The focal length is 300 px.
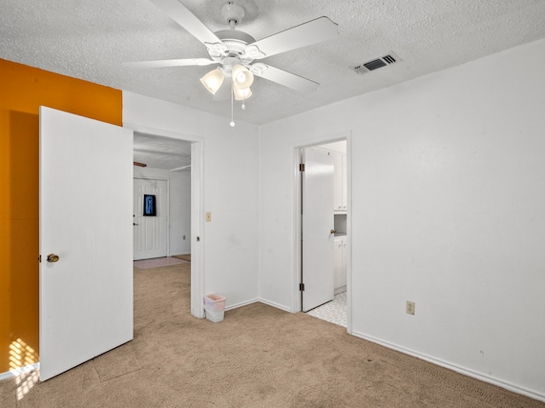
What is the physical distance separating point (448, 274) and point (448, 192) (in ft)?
2.16

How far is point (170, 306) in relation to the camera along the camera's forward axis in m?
3.84

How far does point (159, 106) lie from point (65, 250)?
1650 millimetres

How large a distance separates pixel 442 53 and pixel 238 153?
7.80 feet

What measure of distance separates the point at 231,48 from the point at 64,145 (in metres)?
1.59

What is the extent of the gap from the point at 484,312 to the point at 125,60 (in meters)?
3.26

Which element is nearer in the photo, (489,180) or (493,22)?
(493,22)

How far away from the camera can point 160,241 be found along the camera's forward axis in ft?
25.8

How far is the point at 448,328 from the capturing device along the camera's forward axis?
2446 millimetres

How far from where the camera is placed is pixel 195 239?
3.52 metres

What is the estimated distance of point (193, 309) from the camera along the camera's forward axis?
3524 mm

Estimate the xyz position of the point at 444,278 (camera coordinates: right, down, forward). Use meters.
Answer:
(1.39, 0.60, 2.47)

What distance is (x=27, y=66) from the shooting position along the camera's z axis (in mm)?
2365

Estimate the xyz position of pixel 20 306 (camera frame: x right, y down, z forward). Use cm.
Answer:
(-195, 79, 234)

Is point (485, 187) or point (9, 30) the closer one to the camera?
point (9, 30)

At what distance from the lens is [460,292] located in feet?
7.83

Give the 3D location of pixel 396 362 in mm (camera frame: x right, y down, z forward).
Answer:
(1008, 1291, 2490)

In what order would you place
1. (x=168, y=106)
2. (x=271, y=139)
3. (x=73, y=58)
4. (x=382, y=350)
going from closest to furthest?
(x=73, y=58), (x=382, y=350), (x=168, y=106), (x=271, y=139)

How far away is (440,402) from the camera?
6.52ft

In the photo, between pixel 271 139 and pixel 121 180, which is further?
pixel 271 139

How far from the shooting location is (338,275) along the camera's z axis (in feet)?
14.5

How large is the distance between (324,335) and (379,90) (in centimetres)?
242

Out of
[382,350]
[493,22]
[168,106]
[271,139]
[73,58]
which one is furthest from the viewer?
[271,139]
